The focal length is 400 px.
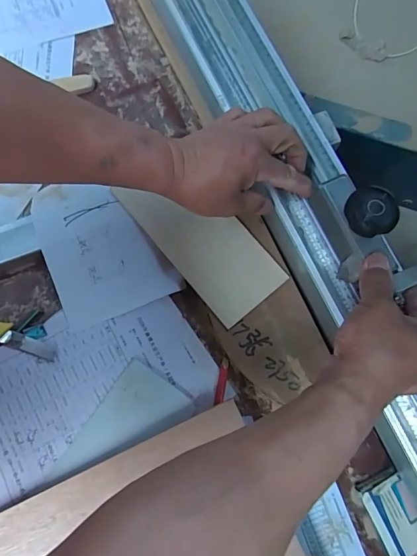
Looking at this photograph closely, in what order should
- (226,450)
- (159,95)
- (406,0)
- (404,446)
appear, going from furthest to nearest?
(406,0) > (159,95) > (404,446) > (226,450)

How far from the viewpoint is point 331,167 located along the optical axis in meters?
0.455

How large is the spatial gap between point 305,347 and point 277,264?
4.20 inches

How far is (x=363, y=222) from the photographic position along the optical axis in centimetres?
34.8

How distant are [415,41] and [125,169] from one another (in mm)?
1679

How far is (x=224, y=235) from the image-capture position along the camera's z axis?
49.7cm

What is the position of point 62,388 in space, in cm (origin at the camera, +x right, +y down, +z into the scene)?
(-17.8, 13.5, 48.8)

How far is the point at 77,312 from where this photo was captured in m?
0.504

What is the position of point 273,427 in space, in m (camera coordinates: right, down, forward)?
(0.044, 0.103, 0.274)

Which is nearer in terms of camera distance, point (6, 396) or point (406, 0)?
point (6, 396)

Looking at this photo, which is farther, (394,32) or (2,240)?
(394,32)

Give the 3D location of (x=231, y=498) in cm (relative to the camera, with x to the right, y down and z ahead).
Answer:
(1.3, 12.7, 22.9)

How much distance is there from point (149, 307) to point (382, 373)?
297 mm

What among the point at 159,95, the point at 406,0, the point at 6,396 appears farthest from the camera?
the point at 406,0

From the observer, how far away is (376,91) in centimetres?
163.4

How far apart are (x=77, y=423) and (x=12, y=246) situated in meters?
0.229

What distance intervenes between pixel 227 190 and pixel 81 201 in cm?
22.0

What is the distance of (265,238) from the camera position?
1.605ft

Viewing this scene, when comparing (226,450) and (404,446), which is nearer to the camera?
(226,450)

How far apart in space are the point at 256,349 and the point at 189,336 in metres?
0.086

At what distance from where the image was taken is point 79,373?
0.491 meters

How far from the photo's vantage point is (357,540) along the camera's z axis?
1.539ft

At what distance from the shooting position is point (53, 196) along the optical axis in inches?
20.34
